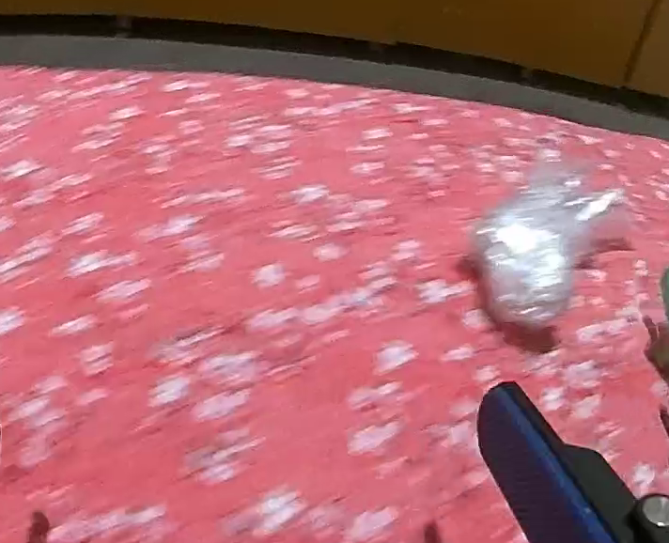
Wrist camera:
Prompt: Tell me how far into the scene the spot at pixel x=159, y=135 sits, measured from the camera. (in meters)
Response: It's roughly 0.263 m from the lens.

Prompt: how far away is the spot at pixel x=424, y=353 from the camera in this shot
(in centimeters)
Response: Roughly 19.4 cm from the viewpoint.

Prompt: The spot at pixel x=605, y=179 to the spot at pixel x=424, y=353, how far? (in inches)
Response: approx 7.9 in

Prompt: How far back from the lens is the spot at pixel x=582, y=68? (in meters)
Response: It's about 1.595 m away.

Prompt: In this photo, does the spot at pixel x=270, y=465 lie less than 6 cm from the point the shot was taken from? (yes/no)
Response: No

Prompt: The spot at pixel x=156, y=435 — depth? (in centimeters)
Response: It's 15.8 cm away.

